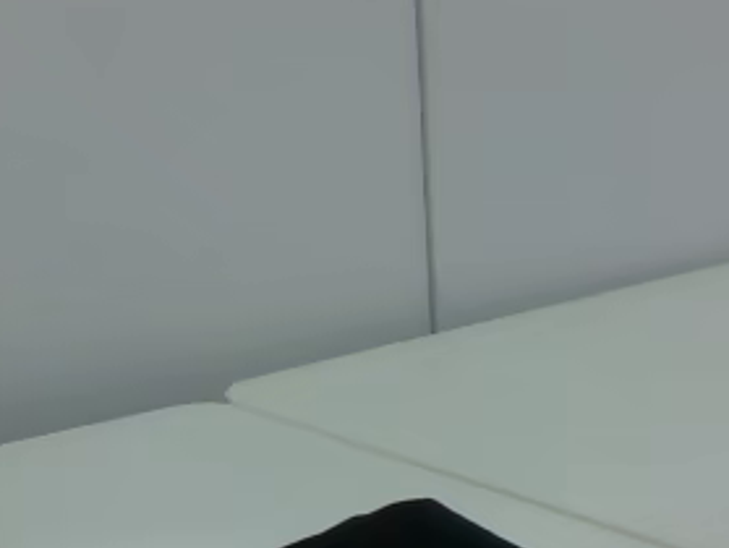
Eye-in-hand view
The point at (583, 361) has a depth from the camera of 88.3 centimetres.
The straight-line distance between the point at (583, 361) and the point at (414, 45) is 22.1 centimetres.
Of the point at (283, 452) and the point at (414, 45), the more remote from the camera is the point at (414, 45).
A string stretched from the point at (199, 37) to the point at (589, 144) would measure 29.1 centimetres.
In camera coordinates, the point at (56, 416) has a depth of 86.7 centimetres.
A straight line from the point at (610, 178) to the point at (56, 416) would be 41.0 centimetres long.
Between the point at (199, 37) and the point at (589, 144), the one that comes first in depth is the point at (199, 37).
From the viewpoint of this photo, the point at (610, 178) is 106.3 centimetres away.
